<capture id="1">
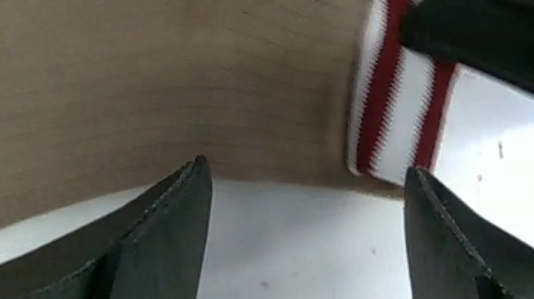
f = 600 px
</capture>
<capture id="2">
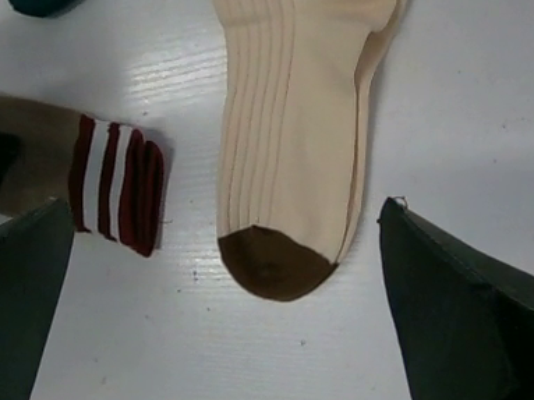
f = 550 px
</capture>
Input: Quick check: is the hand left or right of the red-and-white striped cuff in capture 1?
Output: left
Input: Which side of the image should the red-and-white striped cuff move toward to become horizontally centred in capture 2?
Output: right
